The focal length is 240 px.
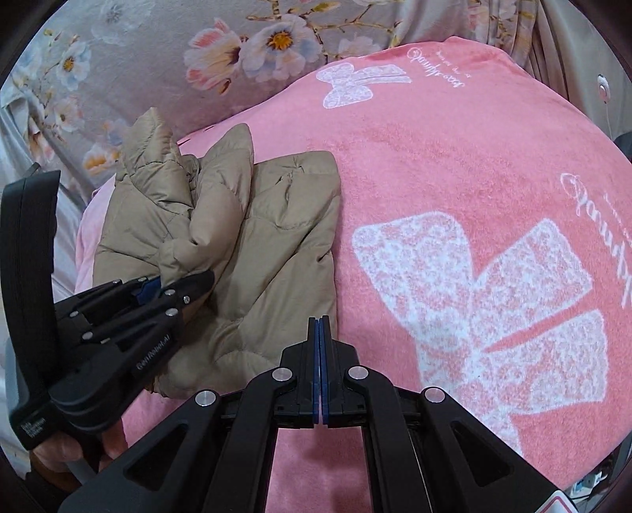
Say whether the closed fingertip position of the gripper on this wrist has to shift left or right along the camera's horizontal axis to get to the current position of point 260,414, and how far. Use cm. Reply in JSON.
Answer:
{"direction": "left", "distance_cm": 1.7}

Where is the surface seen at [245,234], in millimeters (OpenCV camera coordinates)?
(-61, -26, 201)

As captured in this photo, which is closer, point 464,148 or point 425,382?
point 425,382

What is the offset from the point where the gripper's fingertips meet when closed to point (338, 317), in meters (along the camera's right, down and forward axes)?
(0.017, 0.008, 0.075)

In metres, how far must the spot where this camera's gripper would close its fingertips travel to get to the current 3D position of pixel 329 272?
0.068

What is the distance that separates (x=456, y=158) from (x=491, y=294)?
0.180 metres

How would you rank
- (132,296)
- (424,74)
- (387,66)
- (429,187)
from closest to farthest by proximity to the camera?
(132,296) < (429,187) < (424,74) < (387,66)

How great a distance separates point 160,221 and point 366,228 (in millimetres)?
197

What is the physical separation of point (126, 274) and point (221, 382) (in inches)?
4.82

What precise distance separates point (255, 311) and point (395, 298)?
0.112 metres

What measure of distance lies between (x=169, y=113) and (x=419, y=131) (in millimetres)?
695

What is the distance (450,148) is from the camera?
25.7 centimetres

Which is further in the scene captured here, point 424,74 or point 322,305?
point 424,74

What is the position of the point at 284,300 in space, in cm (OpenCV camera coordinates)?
(-2.4, 2.6, 17.6)

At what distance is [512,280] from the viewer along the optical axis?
0.159 metres

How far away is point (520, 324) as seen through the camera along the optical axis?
14.0 centimetres

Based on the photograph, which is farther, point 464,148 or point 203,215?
point 464,148

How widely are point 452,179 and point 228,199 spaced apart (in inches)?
9.14

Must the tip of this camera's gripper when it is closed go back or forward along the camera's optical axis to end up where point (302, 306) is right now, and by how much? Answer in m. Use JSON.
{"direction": "forward", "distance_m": 0.045}

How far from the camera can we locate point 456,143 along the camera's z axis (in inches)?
10.19

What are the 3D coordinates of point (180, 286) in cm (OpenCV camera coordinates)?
(-8.8, 1.4, 13.9)

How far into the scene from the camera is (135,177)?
0.193 m

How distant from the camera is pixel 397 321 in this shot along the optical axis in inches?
7.24

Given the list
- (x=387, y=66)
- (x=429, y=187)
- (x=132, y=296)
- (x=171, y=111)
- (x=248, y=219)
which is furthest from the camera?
(x=171, y=111)

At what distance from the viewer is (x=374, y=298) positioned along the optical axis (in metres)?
0.200

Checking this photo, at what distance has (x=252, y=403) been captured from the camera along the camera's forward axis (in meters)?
0.062

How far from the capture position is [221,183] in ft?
0.650
